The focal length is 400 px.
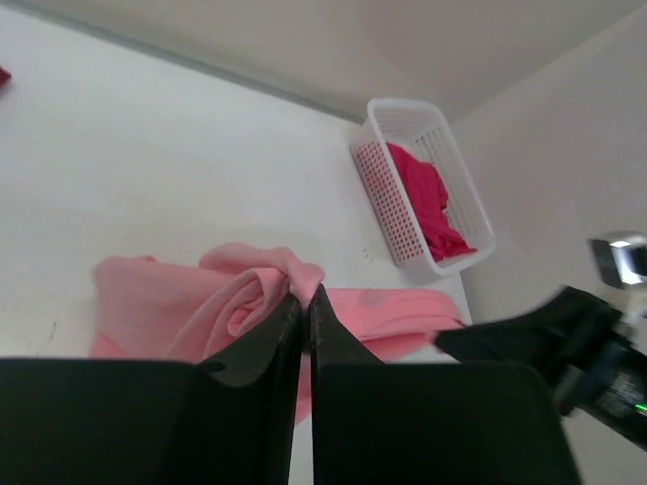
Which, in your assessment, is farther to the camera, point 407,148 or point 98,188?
point 407,148

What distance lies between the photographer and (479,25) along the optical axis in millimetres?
679

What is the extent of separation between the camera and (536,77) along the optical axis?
2.743ft

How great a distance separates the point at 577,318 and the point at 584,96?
25.72 inches

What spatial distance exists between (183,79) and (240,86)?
10.3cm

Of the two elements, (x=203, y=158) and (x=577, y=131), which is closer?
(x=203, y=158)

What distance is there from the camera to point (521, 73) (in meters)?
0.832

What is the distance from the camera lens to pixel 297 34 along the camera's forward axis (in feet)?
2.086

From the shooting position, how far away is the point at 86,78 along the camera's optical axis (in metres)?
0.526

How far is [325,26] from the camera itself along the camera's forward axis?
0.626 meters

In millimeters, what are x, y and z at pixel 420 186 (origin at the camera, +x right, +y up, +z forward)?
(192, 111, 797)

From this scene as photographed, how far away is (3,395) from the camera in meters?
0.032

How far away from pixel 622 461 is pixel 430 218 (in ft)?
1.776

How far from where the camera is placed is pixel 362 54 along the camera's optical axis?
2.310 ft

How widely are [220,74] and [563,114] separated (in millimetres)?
660

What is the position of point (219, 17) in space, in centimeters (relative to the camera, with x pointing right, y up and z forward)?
(-15.0, 32.5, 58.0)

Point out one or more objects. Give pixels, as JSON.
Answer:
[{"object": "cloth", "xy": [200, 302]}]

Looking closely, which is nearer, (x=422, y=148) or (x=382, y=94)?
(x=382, y=94)
